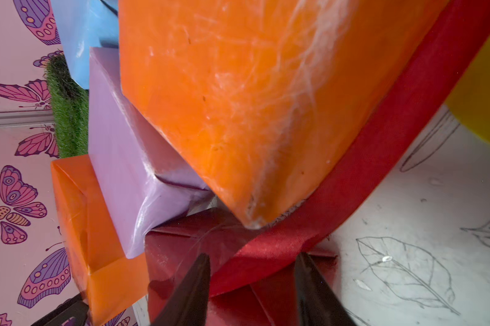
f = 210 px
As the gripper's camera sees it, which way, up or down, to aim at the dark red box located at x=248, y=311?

down

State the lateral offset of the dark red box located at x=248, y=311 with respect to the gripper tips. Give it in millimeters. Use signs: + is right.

-2

